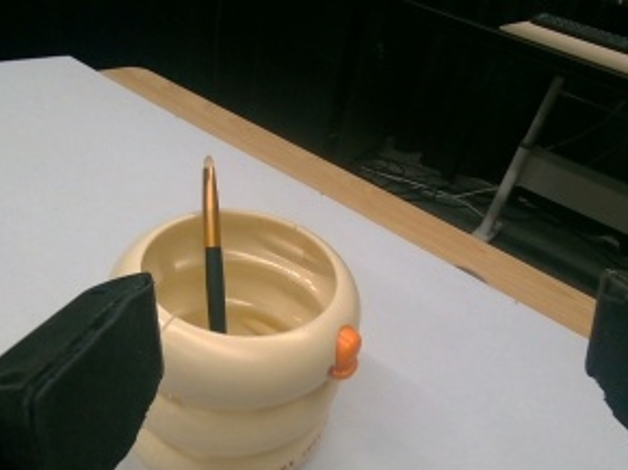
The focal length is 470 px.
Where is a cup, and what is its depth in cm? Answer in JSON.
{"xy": [243, 358], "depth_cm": 16.3}
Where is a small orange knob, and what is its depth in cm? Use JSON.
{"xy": [345, 349], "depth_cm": 18.1}
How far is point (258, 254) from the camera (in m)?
0.24
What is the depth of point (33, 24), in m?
1.04
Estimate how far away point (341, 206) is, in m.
0.44
